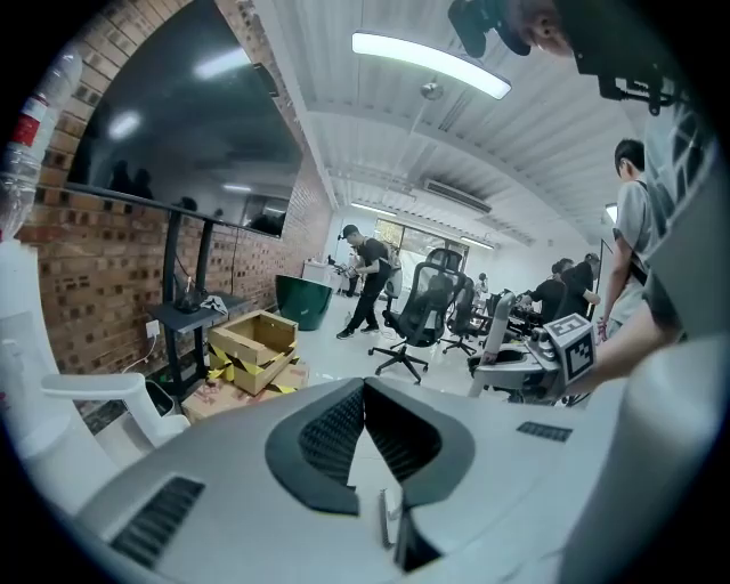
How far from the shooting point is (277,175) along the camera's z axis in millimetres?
991

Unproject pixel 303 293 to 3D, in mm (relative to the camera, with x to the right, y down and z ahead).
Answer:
(-724, 80, 1958)

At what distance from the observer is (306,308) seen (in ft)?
6.734

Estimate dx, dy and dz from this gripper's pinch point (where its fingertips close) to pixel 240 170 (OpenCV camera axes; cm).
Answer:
(-64.3, -64.5, 54.7)

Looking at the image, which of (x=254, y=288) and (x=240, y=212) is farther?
(x=254, y=288)

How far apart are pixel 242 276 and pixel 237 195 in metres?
1.118

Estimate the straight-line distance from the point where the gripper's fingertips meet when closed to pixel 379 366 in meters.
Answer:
1.734

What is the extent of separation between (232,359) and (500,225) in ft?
18.967

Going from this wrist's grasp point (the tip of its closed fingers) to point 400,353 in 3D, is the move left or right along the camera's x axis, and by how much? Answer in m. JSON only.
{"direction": "right", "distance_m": 0.390}

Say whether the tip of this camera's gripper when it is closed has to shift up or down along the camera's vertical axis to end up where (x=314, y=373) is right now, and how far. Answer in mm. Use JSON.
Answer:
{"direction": "down", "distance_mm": 734}

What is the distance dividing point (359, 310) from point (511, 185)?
3.525 metres

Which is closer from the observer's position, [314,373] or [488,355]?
[488,355]

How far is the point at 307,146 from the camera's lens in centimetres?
207.5

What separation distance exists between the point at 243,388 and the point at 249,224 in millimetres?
910

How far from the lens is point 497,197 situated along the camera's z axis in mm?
2886

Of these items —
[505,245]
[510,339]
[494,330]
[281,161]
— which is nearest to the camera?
[494,330]

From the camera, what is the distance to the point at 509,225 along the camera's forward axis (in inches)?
149.94

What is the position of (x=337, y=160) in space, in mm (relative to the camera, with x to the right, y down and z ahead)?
(-617, -2765, 3226)

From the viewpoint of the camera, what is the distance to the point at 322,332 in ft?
7.717

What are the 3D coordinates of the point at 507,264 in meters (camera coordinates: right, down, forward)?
(4.154, -0.673, 4.196)

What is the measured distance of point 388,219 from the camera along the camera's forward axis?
4.697 metres

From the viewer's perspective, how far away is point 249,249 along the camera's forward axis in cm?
158.0

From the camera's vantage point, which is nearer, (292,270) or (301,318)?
(301,318)

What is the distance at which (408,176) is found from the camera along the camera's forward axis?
10.588ft

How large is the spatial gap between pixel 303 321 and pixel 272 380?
1369 mm

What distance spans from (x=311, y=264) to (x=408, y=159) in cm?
293.6

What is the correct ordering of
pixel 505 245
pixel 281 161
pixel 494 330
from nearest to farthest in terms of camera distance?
pixel 494 330 → pixel 281 161 → pixel 505 245
